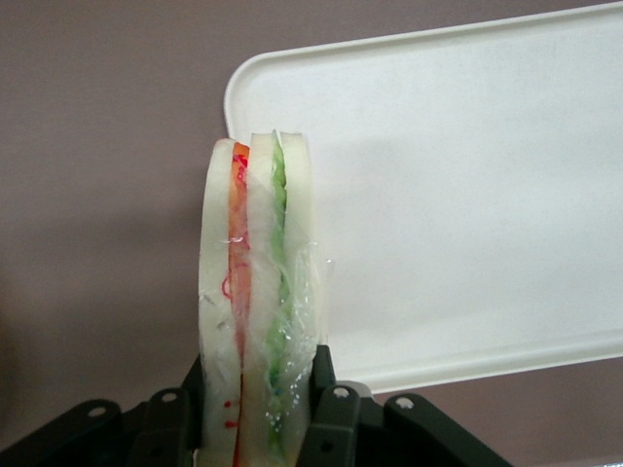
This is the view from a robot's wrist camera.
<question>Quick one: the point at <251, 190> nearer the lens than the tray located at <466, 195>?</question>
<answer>yes</answer>
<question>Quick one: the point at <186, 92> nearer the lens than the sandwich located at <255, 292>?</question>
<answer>no</answer>
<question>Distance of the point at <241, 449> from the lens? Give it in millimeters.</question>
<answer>roughly 120 millimeters</answer>
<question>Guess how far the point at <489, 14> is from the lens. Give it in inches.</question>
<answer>roughly 10.3 inches</answer>
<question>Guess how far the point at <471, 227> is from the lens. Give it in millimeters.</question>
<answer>roughly 293 millimeters</answer>
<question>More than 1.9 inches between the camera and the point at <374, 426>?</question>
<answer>yes</answer>
